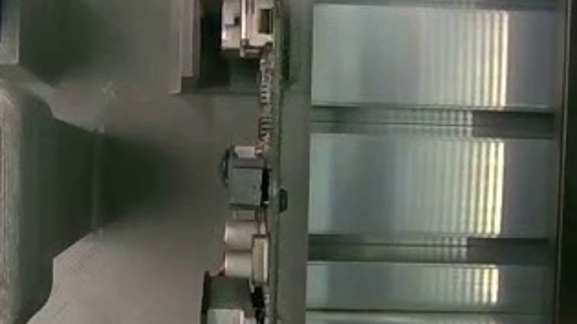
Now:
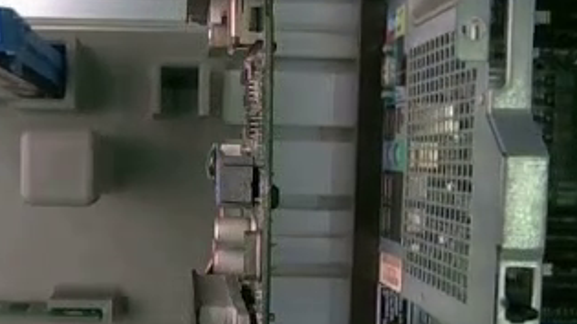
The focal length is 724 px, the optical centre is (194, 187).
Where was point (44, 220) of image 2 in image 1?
out of view
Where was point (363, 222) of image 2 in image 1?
[574, 289]
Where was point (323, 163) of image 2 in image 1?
[486, 178]
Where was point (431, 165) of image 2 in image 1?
out of view
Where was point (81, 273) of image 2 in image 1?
out of view
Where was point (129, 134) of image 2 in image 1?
[129, 123]
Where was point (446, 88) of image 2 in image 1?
out of view
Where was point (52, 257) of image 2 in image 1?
out of view
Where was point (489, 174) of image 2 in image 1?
out of view
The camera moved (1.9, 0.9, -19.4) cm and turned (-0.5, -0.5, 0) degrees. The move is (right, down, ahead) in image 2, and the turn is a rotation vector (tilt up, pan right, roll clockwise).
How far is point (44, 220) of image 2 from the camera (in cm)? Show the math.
Same point in image 1: out of view, so can't triangulate
Estimated depth ≈ 41.4 cm
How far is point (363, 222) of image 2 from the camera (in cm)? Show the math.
Same point in image 1: (574, 289)
Lens distortion: small
Corrected for the turn = (574, 289) rotated by (0.5, 0.5, 0) degrees = (582, 283)
Disparity in x = 582 - 363 = 219 px
Pixels from centre = 582 - 194 = 388 px
Depth = (focal length × move right - pixels from centre × move ahead) / disparity = (724 × 1.9 - 388 × (-19.4)) / 219 = (1375.6 - (-7527.2)) / 219 = 8902.8 / 219 = 40.7 cm
